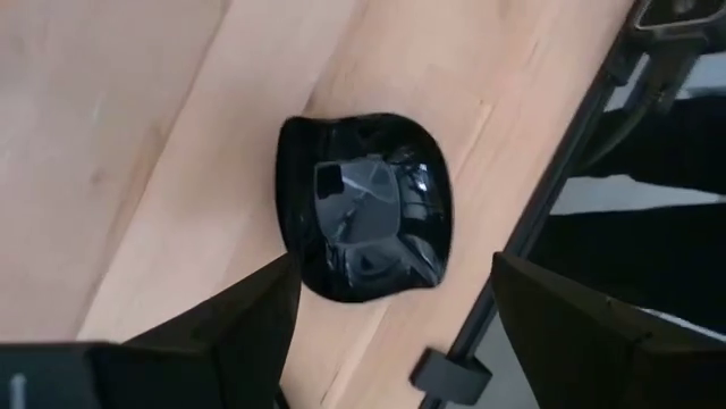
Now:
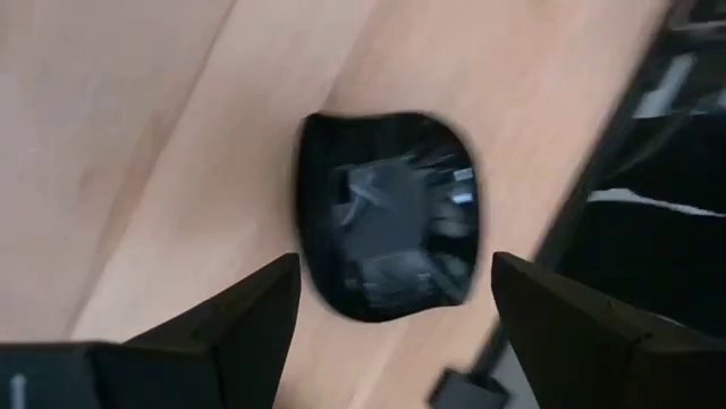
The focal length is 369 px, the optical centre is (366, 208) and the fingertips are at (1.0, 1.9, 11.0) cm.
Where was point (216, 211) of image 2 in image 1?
[210, 204]
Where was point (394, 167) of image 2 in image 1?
[368, 164]
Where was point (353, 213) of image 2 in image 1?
[333, 204]
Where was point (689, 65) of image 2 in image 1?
[646, 64]
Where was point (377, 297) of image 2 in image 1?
[357, 279]
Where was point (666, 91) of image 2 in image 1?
[630, 87]
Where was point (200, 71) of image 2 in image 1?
[194, 79]
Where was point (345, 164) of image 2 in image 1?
[324, 161]
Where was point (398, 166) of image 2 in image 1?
[372, 163]
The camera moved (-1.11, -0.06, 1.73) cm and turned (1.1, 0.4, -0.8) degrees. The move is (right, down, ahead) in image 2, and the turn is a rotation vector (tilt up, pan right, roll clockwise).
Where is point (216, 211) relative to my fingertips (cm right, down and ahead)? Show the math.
Match in image 1: (210, 204)
Lens distortion: small
With the camera's turn undone = (210, 204) rotated by (-1.1, -0.4, 0.8) degrees = (207, 209)
Shift in x = 207 - 216 = -9 px, too small to triangulate
Estimated depth ≈ 14.8 cm
Right of the camera = (x - centre x) × depth / focal length = (216 - 366) × 14.8 / 369 = -6.0 cm
Down from the camera = (y - centre y) × depth / focal length = (211 - 208) × 14.8 / 369 = 0.1 cm
From the fingertips = (right, down, depth) - fingertips = (-6.0, 0.1, 14.8) - (1.0, 1.9, 11.0) = (-7.0, -1.8, 3.8) cm
If I closed now, would that point be between the fingertips? no
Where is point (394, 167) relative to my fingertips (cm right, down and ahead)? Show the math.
Match in image 1: (368, 164)
Lens distortion: small
With the camera's turn undone = (368, 164) rotated by (-1.1, -0.4, 0.8) degrees = (366, 171)
Shift in x = 366 - 394 = -28 px
Pixels from centre = 366 - 366 = 0 px
Depth = (focal length × move right - pixels from centre × move ahead) / shift = (369 × (-1.11) - 0 × 1.73) / (-28) = (-409.59 - 0) / (-28) = -409.59 / (-28) = 14.6 cm
Right of the camera = (x - centre x) × depth / focal length = (394 - 366) × 14.6 / 369 = 1.1 cm
Down from the camera = (y - centre y) × depth / focal length = (167 - 208) × 14.6 / 369 = -1.6 cm
From the fingertips = (right, down, depth) - fingertips = (1.1, -1.6, 14.6) - (1.0, 1.9, 11.0) = (0.1, -3.5, 3.6) cm
If I closed now, would that point be between the fingertips? no
